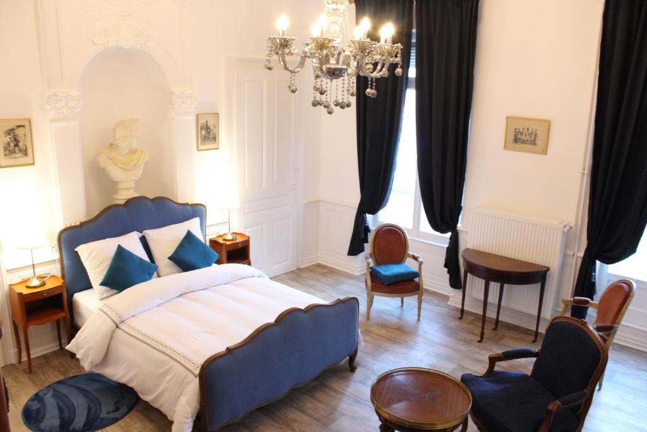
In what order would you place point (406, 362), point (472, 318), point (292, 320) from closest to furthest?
point (292, 320) < point (406, 362) < point (472, 318)

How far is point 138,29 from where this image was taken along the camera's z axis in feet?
16.9

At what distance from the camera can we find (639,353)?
5273 millimetres

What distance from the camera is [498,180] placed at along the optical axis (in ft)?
19.1

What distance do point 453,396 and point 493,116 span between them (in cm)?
318

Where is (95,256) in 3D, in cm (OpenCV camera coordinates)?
(-204, 36, 494)

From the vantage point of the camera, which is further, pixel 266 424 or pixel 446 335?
pixel 446 335

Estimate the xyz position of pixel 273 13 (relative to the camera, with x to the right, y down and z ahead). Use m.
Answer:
(-0.57, -2.31, 6.31)

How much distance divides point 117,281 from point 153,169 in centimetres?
160

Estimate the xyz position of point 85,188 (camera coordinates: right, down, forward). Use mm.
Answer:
(-2358, -276, 5484)

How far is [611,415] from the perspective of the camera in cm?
435

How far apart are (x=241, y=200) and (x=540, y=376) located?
3.80 m

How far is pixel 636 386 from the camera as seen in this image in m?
4.75

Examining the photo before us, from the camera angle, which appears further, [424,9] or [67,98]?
[424,9]

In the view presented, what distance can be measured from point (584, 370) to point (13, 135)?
4.66 m

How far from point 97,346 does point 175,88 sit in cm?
265

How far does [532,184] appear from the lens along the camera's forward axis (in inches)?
220

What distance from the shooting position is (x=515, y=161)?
5.66 metres

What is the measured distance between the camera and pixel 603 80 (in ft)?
16.1

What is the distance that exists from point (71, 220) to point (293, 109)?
290 cm

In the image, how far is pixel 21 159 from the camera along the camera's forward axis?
4.66 meters

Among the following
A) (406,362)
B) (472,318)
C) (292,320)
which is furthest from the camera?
(472,318)

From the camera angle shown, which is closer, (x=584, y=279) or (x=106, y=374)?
(x=106, y=374)
